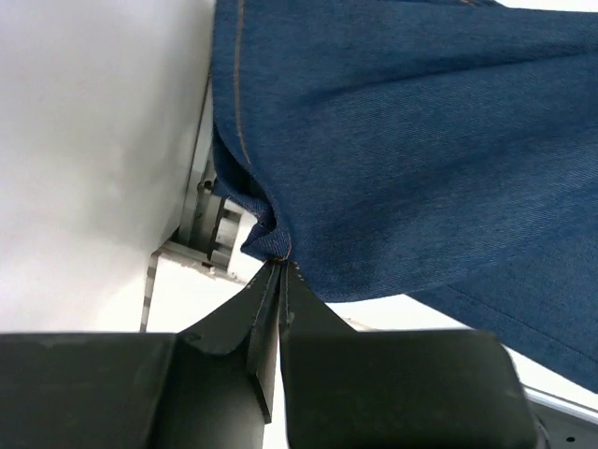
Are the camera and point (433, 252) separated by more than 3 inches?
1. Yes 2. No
1
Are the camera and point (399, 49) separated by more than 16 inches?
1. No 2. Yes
1
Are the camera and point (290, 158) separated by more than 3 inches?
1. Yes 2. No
1
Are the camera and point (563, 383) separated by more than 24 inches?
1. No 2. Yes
1
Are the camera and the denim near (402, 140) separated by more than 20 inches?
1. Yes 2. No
2
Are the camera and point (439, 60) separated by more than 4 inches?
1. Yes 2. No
1
